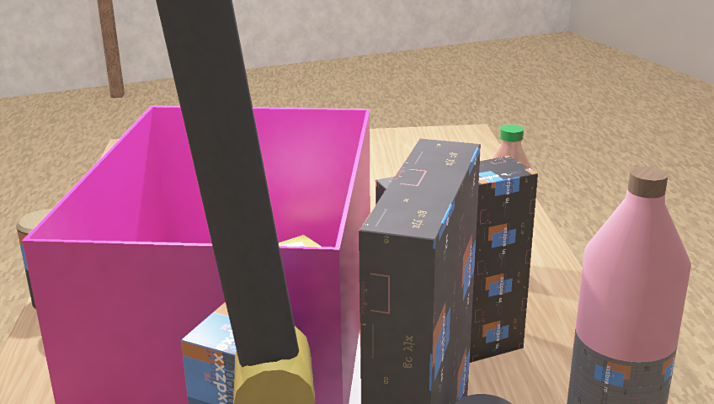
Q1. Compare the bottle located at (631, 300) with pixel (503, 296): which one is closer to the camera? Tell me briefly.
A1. The bottle located at (631, 300), by the look of it.

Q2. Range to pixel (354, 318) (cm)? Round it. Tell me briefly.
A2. 96 centimeters.

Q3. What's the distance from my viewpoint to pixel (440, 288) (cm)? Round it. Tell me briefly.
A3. Roughly 66 centimeters.

